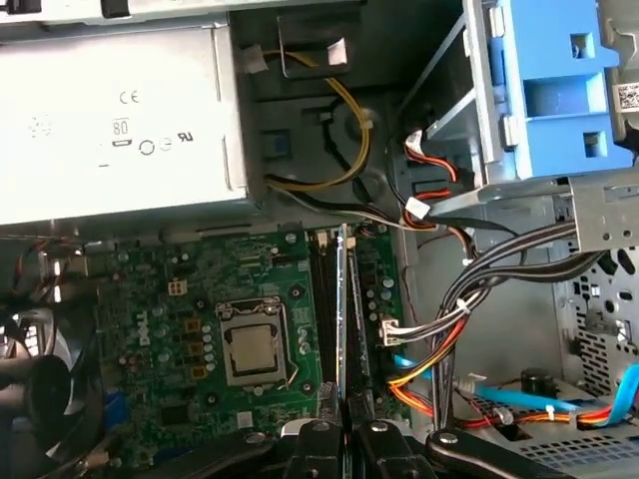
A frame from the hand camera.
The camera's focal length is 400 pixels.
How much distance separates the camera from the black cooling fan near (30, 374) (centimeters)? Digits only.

19.8

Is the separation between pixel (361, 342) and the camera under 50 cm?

yes

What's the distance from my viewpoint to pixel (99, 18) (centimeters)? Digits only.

16.3

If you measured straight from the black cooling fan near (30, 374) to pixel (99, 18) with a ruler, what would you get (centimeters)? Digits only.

17.3

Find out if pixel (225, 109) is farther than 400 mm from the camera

no

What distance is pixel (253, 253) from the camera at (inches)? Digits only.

12.3

